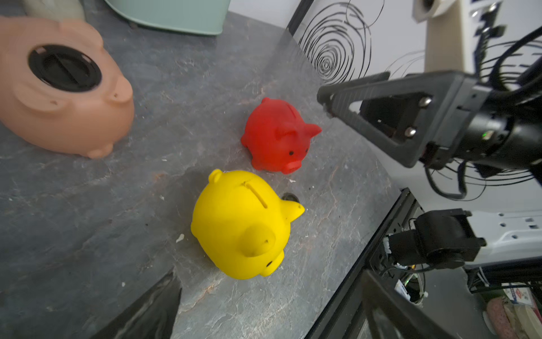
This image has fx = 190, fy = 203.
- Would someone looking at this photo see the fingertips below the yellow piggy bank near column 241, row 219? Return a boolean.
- True
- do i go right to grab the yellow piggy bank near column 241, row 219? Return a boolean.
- False
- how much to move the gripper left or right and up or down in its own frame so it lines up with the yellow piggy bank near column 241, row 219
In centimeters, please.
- Left 2.7 cm, down 3.4 cm
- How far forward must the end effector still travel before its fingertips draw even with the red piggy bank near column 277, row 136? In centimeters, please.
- 20.9 cm
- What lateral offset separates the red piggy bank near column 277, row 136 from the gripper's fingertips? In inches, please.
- Right 0.5 in
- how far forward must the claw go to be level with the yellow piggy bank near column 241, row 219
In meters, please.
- 0.081 m
